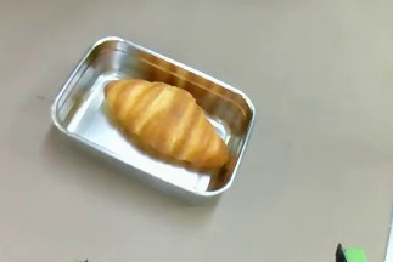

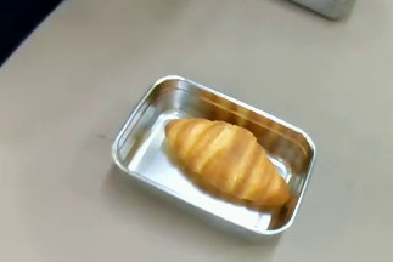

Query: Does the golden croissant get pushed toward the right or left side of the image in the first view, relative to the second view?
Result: left
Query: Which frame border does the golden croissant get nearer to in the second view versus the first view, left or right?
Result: right
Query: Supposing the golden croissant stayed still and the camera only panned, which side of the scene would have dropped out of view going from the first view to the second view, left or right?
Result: right
